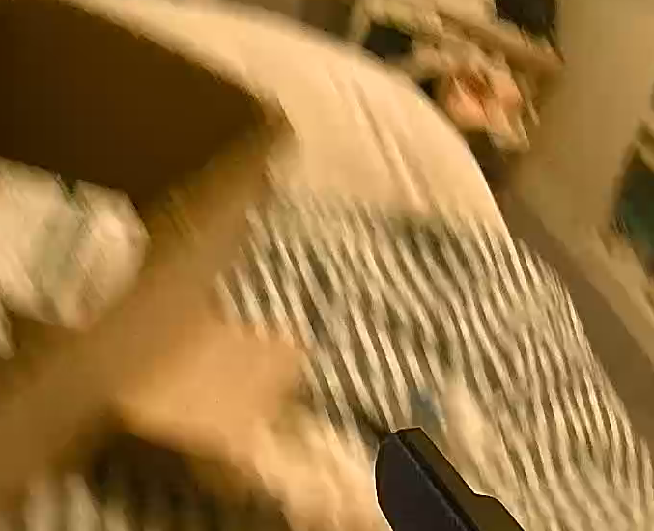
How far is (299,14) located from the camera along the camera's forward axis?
2.23m

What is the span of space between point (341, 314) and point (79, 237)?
0.767 ft

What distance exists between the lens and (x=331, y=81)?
24.61 inches

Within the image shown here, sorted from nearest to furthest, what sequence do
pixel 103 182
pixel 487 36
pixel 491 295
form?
pixel 103 182 → pixel 491 295 → pixel 487 36

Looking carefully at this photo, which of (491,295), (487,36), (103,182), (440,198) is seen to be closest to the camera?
(103,182)

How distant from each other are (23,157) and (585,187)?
8.150 ft

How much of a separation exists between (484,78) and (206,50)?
1.38 metres

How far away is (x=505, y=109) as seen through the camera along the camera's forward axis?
1.80m

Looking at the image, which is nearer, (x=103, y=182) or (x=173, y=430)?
(x=173, y=430)

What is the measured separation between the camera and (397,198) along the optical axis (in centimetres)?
55.8

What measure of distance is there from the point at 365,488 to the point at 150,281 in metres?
0.14

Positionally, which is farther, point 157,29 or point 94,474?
point 157,29

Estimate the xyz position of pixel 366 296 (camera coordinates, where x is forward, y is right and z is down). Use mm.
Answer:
(463, 31, 24)

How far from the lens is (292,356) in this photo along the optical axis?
12.52 inches

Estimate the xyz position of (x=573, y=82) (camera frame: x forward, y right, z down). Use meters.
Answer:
(2.444, 1.163, -0.780)

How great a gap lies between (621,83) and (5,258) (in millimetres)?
2571

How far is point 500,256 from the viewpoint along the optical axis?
536 millimetres

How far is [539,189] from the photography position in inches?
103.85

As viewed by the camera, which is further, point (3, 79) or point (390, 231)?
point (390, 231)

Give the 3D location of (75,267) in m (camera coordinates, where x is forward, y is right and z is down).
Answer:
(0.237, -0.106, 0.001)

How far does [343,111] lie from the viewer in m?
0.60

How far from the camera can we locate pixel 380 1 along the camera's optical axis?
1.94 metres

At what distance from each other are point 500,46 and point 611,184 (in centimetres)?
100.1
